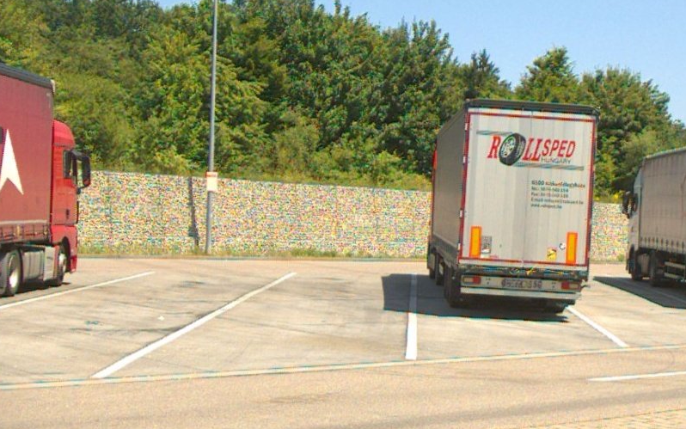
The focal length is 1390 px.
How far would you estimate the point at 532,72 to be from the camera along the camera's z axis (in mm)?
70420

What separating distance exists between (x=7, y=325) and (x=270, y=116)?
115ft

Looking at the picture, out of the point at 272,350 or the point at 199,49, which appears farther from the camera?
the point at 199,49

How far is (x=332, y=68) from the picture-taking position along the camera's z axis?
58227 mm

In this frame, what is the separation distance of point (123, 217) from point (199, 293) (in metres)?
17.7

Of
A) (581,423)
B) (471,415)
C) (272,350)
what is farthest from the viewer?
(272,350)

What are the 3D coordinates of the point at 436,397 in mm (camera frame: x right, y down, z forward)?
(932, 1751, 13876)

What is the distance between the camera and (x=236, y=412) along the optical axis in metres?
12.4

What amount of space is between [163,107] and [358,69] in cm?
1019

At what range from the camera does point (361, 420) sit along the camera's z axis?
1178cm

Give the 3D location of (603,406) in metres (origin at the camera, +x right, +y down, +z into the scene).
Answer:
(2.48, 1.74, 13.03)

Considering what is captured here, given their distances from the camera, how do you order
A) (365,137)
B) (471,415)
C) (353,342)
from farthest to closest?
1. (365,137)
2. (353,342)
3. (471,415)

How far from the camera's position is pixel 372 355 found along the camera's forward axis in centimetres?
1917

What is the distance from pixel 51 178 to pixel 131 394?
15.2 meters

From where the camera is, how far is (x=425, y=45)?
61724 mm

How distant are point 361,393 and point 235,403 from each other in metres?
1.65

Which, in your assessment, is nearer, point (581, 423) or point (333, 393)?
point (581, 423)

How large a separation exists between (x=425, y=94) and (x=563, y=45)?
11763 millimetres

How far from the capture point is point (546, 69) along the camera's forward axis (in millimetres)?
70280

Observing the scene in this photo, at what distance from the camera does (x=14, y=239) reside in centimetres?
2611

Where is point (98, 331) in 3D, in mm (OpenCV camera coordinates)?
(-3607, 1658, 20825)

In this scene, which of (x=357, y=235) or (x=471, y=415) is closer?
(x=471, y=415)

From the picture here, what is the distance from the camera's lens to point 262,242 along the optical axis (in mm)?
50631
